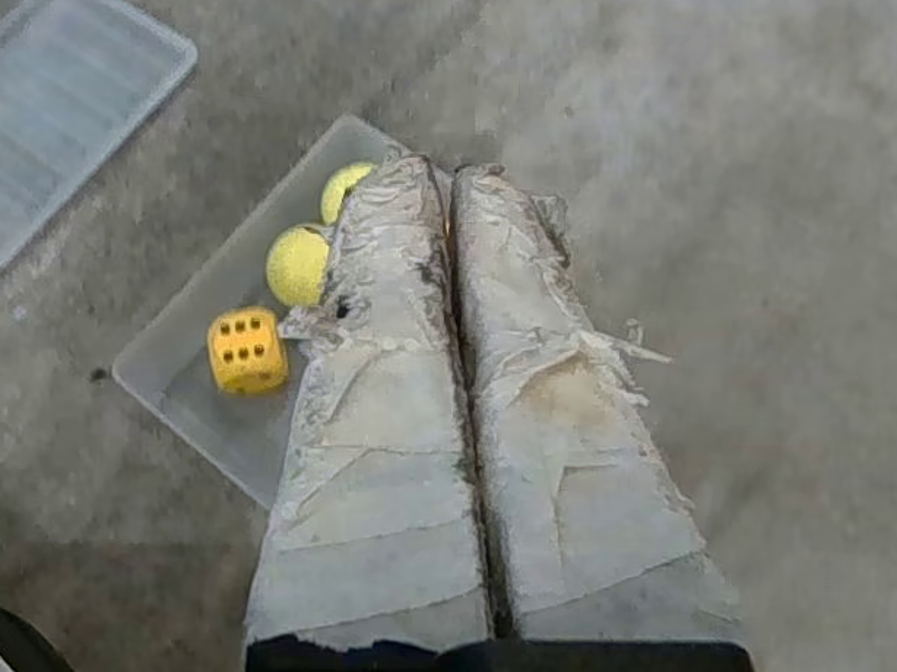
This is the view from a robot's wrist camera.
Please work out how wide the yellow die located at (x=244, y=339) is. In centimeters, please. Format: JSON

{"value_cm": 5.1}

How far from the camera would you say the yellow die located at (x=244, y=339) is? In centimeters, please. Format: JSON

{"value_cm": 68.1}

